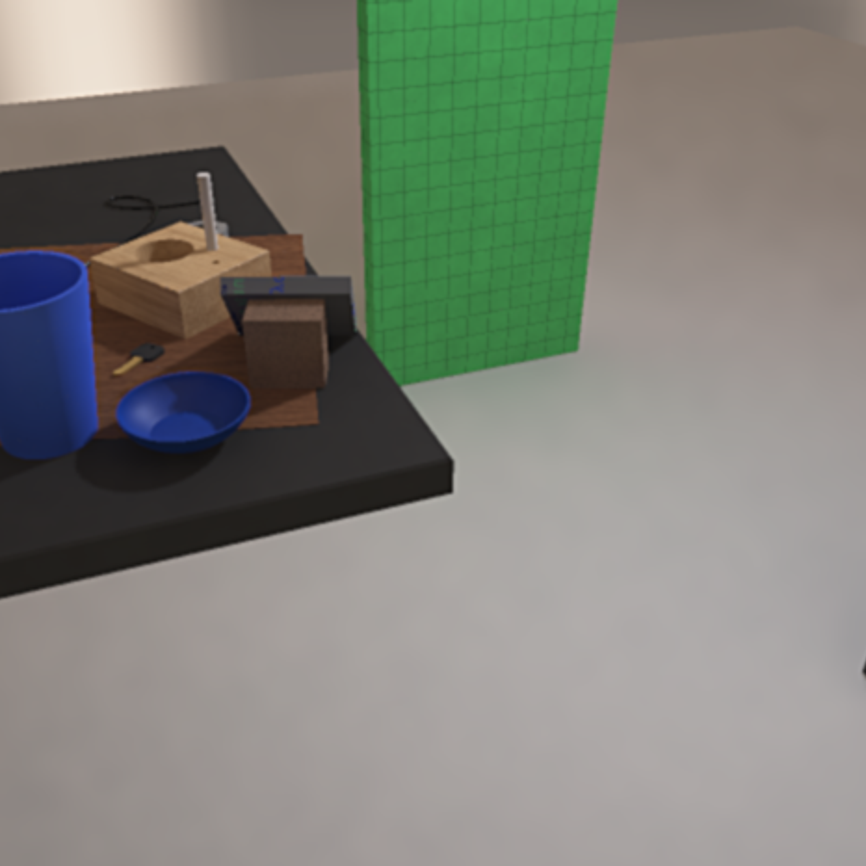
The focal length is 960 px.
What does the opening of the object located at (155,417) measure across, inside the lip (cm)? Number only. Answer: 8.1
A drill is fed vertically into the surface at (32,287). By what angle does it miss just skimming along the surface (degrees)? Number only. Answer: 7
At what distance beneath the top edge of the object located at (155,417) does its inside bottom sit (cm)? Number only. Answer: 2.0
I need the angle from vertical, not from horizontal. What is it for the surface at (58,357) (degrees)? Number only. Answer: 7
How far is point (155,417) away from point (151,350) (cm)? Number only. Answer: 9.6
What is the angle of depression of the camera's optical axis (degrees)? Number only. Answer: 34
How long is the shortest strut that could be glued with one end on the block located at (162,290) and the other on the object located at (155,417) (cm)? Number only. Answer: 9.1
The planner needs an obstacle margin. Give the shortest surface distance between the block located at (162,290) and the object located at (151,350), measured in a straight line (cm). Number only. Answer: 2.2
